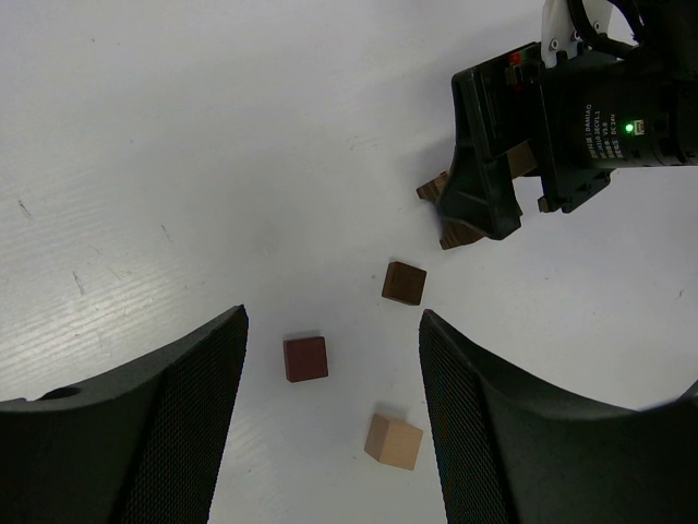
Scanning upward from the bottom edge of the image, which of the dark brown block at (303, 354) or the tan cube at (394, 441) do you hit last?
the dark brown block
Sweeping your gaze up the frame from its lower edge, which would you notice first, the tan cube at (394, 441) or the dark brown block at (303, 354)?
the tan cube
